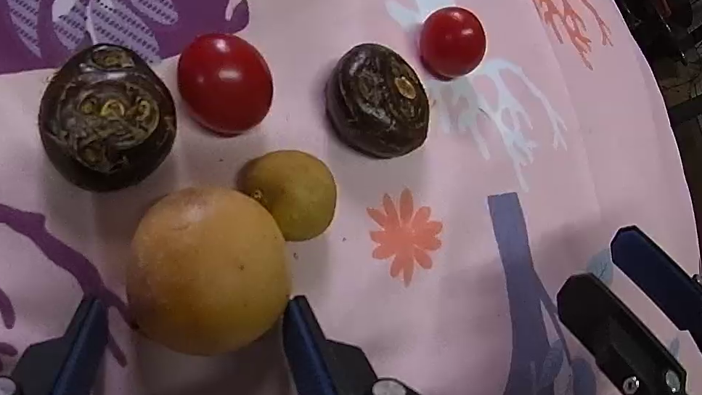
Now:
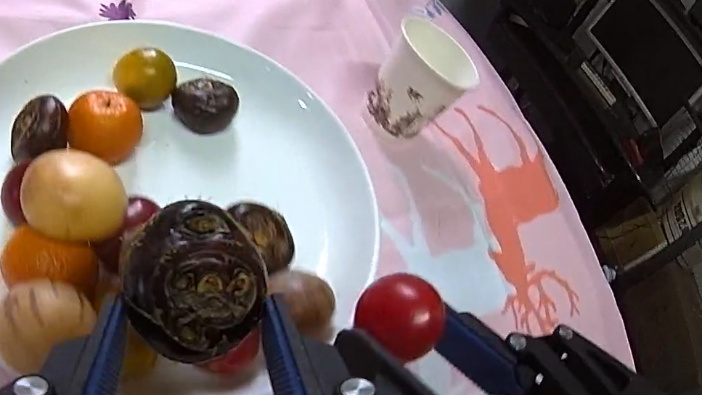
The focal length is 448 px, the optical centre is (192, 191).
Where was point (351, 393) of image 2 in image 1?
on the gripper
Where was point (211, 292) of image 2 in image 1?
moved
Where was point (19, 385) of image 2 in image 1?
on the gripper
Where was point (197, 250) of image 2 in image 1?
moved
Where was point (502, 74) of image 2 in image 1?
out of view
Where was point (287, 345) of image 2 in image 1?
on the gripper
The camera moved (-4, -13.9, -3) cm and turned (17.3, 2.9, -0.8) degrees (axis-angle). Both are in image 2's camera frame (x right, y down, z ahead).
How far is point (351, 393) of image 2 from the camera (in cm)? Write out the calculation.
Same point in image 1: it moves with the camera, so can't triangulate
Depth ≈ 7.5 cm
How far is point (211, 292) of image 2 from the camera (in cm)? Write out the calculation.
Same point in image 1: it moved, so can't triangulate
Depth ≈ 11.1 cm
